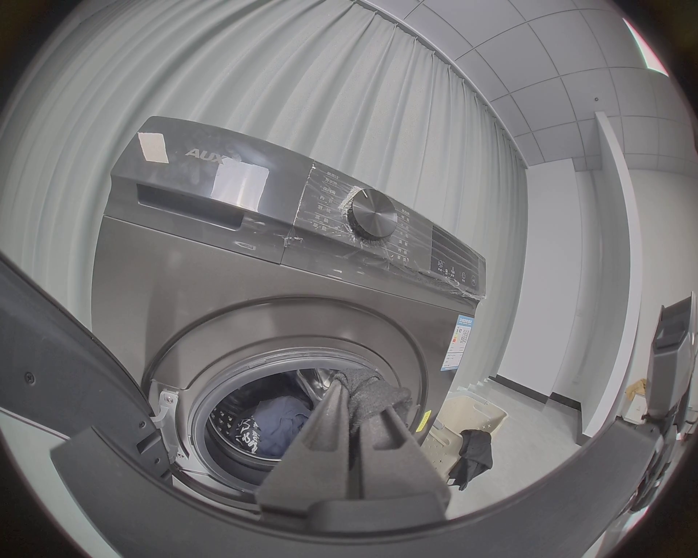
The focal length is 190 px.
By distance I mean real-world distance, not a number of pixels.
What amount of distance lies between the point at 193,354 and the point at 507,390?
2634 millimetres

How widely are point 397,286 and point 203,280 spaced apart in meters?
0.220

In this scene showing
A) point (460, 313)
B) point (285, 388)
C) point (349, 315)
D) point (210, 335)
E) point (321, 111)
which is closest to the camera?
point (210, 335)

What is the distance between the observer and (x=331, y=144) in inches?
28.44

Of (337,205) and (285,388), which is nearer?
(337,205)

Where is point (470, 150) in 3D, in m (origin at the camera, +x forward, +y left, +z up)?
(1.136, -0.939, 0.982)

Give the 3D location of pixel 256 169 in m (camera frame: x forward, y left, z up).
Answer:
(0.160, 0.092, 0.106)

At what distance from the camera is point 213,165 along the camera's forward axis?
0.461 feet

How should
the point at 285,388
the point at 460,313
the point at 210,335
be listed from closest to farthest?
the point at 210,335 < the point at 460,313 < the point at 285,388

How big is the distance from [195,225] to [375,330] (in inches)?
9.45

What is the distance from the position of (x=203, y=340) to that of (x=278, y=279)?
4.29 inches

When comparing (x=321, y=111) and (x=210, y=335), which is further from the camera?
(x=321, y=111)

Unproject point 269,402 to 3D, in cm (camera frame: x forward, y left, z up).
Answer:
(40.4, 20.3, -32.0)

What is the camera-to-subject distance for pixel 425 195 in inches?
37.96

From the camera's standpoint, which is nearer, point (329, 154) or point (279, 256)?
point (279, 256)

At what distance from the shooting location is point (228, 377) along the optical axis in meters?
0.172

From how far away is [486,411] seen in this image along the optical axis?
24.48 inches

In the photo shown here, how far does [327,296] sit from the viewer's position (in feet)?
0.673

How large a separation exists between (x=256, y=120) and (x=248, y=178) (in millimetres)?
720

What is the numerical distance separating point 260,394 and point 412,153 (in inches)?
50.59

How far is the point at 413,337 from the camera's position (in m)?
0.268

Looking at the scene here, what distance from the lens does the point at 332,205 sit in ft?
0.637

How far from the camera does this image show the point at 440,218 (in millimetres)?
1018
